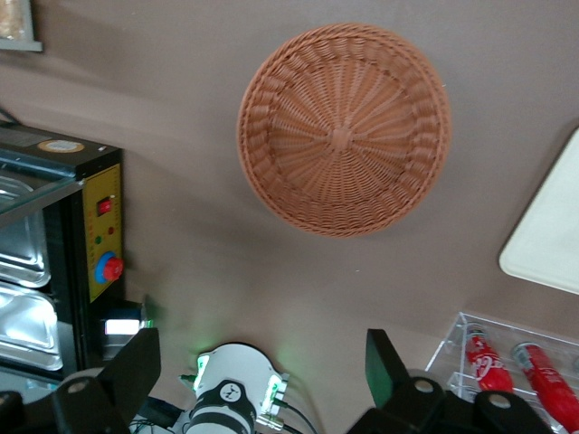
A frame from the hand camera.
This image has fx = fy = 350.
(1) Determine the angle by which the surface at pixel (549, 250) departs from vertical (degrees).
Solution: 90
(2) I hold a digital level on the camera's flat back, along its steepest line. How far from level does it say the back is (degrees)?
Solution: 25
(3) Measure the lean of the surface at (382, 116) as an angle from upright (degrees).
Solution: 85
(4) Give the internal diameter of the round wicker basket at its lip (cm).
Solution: 27
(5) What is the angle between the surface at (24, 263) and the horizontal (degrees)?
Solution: 5
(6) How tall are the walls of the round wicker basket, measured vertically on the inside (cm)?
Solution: 5
